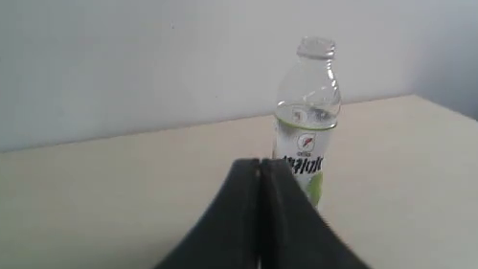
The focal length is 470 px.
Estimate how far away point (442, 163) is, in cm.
72.5
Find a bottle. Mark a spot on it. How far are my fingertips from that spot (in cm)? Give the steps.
Where the fingertips would meet: at (266, 194), depth ≈ 12.0 cm
Bottle: at (307, 118), depth ≈ 49.3 cm
Forward = object depth - fingertip depth = 49.3 - 12.0 = 37.3 cm
Right of the fingertips ≈ 4.9 cm
Down from the fingertips ≈ 2.0 cm
Straight-line distance = √(forward² + right² + down²) = √(37.3² + 4.9² + 2.0²) = 37.7 cm
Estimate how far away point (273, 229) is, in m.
0.087
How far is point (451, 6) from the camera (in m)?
1.039
